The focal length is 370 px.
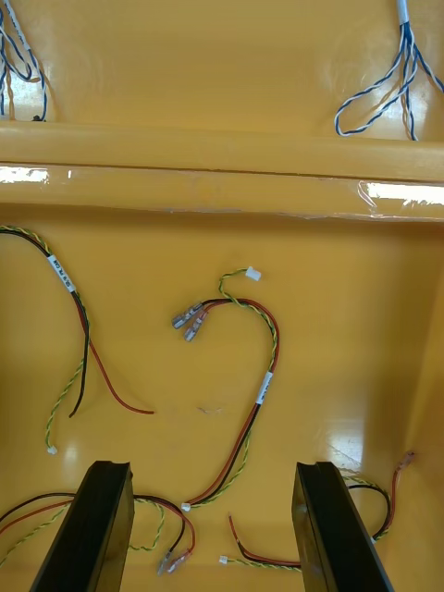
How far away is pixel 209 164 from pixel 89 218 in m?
0.10

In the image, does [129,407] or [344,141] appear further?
[129,407]

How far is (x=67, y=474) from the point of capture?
255 mm

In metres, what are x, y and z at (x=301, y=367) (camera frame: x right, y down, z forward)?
(0.057, 0.047, 0.240)

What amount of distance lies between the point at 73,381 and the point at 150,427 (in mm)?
60

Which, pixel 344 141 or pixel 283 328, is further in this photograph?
pixel 283 328

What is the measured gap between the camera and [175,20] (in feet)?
0.61

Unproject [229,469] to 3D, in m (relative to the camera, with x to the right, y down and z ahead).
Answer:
(0.011, 0.123, 0.258)

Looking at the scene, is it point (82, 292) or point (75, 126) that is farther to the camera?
point (82, 292)

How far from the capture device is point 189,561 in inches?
10.96

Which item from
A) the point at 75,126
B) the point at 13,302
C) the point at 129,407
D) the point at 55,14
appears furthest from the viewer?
the point at 129,407

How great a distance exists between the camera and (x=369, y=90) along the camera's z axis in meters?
0.20

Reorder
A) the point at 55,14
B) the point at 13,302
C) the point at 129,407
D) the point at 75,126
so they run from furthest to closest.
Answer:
1. the point at 129,407
2. the point at 13,302
3. the point at 55,14
4. the point at 75,126

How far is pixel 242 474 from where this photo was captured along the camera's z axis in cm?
26.0

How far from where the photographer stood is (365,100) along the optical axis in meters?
0.20

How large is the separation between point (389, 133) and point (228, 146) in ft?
0.38

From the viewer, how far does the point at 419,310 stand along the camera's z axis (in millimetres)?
233

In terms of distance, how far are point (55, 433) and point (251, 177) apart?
211 mm

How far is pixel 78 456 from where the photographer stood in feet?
0.82

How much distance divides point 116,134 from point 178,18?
0.09 metres

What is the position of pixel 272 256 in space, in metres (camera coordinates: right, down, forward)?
(0.035, -0.024, 0.221)

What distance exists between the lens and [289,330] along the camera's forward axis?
233 mm

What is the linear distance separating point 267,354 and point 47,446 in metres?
0.16
